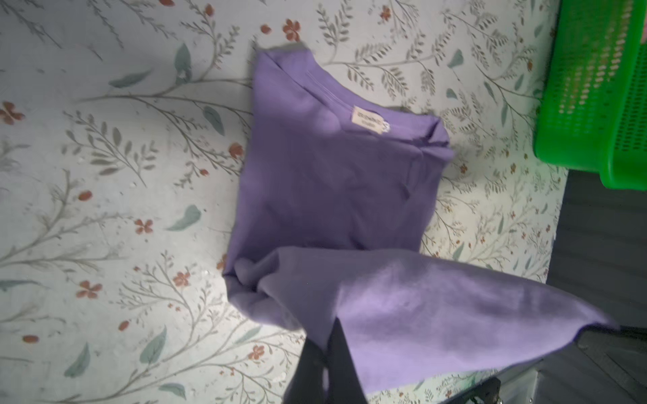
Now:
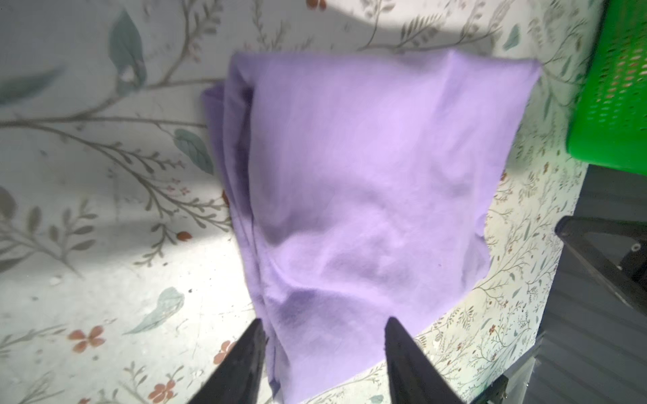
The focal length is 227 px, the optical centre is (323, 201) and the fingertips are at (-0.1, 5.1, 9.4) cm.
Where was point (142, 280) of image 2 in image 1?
[177, 196]
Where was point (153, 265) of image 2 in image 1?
[185, 187]
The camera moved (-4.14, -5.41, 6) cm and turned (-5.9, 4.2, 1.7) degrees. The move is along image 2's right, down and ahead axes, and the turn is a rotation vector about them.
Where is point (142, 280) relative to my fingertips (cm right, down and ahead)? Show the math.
Same point in image 1: (177, 196)
Lens distortion: small
With the camera's turn undone = (177, 196) rotated by (5.9, -4.2, -1.7) degrees = (151, 176)
Parallax in y = 176 - 280 = -104 px
Pixels from centre = 176 - 201 = -25 px
Depth = (focal length * move down - pixels from centre * move ahead) / parallax = (227 * (-5.41) - (-25) * 6) / (-104) = (-1228.07 - (-150)) / (-104) = -1078.07 / (-104) = 10.4 cm
Right of the camera ≈ -8.3 cm
Down from the camera ≈ 3.4 cm
Offset = (right, down, depth) - fingertips = (-8.3, 3.4, 10.4) - (-0.1, 5.1, 9.4) = (-8.2, -1.7, 1.0) cm
Between the fingers? no
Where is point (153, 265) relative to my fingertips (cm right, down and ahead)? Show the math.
Same point in image 1: (185, 187)
Lens distortion: small
With the camera's turn undone = (185, 187) rotated by (5.9, -4.2, -1.7) degrees = (159, 167)
Parallax in y = 167 - 265 = -98 px
Pixels from centre = 167 - 201 = -34 px
Depth = (focal length * move down - pixels from centre * move ahead) / parallax = (227 * (-5.41) - (-34) * 6) / (-98) = (-1228.07 - (-204)) / (-98) = -1024.07 / (-98) = 10.4 cm
Right of the camera ≈ -7.8 cm
Down from the camera ≈ 2.8 cm
Offset = (right, down, depth) - fingertips = (-7.8, 2.8, 10.4) - (-0.1, 5.1, 9.4) = (-7.7, -2.3, 1.0) cm
Between the fingers? no
